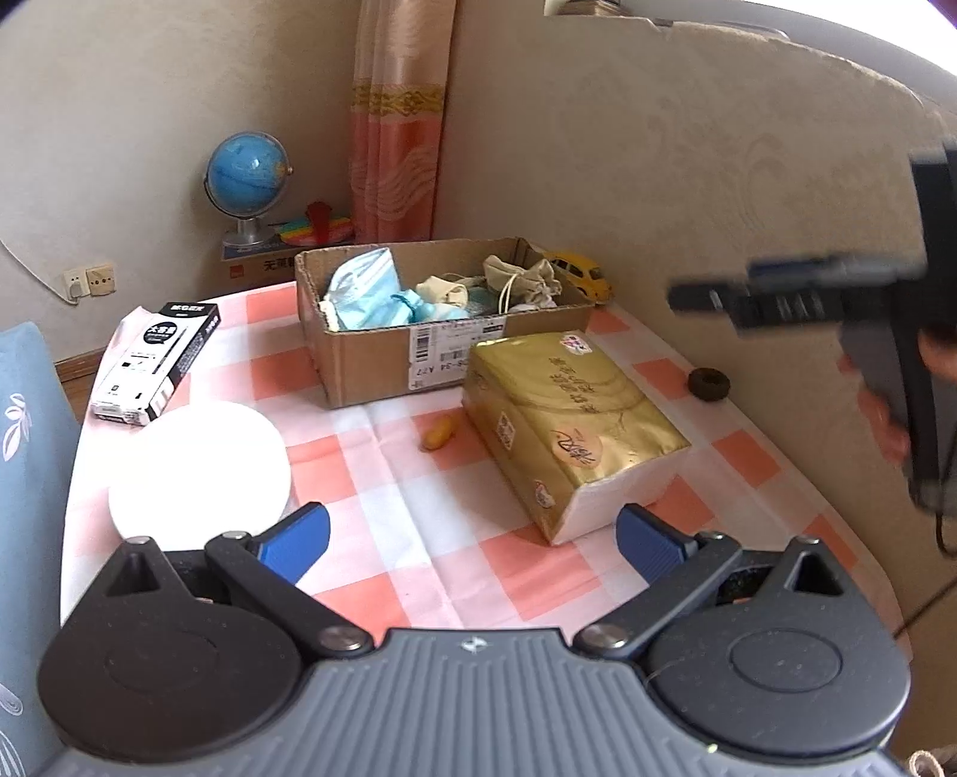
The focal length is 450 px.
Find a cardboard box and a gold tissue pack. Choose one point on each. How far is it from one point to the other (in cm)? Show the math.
Cardboard box: pixel (137, 387), depth ≈ 28.1 cm
Gold tissue pack: pixel (576, 438), depth ≈ 24.3 cm
Difference in the image plane ≈ 32.6 cm
Depth difference = 28.1 - 24.3 = 3.8 cm
Total distance = √(difference in the image plane² + depth difference²) = √(32.6² + 3.8²) = 32.8 cm
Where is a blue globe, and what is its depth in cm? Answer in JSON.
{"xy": [247, 171], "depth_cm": 81.1}
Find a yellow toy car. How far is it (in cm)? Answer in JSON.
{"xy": [579, 268], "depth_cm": 49.5}
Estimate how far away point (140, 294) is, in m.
0.997
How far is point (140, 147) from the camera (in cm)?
75.4
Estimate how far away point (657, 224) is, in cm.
43.9
